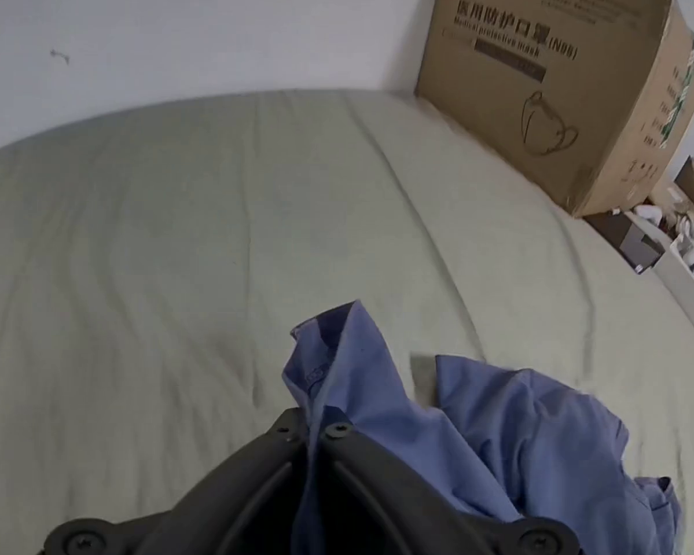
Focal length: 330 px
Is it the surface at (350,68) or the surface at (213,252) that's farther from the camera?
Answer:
The surface at (350,68) is the more distant one.
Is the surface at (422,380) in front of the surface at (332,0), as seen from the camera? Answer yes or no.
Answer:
yes
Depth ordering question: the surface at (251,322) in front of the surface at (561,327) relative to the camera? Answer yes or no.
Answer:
yes
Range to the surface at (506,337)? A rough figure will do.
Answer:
It's 32 cm away.
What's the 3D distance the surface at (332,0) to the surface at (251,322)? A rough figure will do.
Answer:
77 cm
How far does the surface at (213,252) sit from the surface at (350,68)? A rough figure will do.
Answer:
Best guess: 70 cm.
